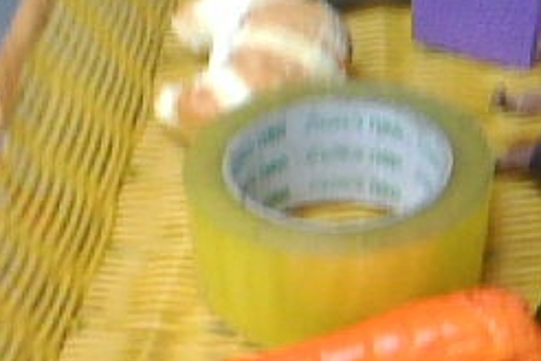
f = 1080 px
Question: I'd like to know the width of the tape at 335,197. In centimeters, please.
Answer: Roughly 10.7 cm.

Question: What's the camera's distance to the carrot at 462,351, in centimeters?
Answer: The depth is 33.1 cm.

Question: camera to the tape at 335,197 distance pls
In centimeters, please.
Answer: That's 43.7 cm.

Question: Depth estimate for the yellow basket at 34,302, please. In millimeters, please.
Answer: About 381 mm.

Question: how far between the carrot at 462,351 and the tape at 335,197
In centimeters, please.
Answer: ~12.4 cm

